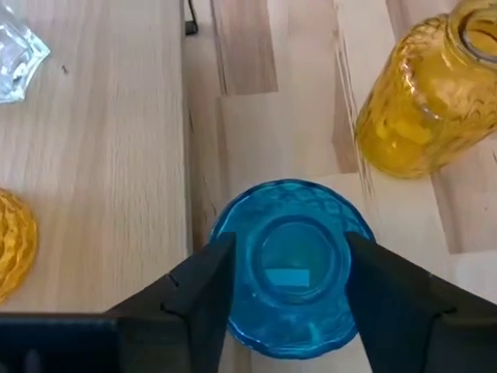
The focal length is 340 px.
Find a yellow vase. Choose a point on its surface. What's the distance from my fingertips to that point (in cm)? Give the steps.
Where the fingertips would meet: at (293, 248), depth: about 11.0 cm
Yellow vase: at (451, 87), depth: about 13.8 cm
Forward = object depth - fingertip depth = 13.8 - 11.0 = 2.8 cm
Right of the fingertips: about 6.8 cm
Down from the fingertips: about -6.1 cm
Distance = sqrt(forward^2 + right^2 + down^2) = sqrt(2.8^2 + 6.8^2 + (-6.1)^2) = 9.6 cm
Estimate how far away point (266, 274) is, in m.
0.11
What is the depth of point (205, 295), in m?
0.07
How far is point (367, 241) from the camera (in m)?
0.10
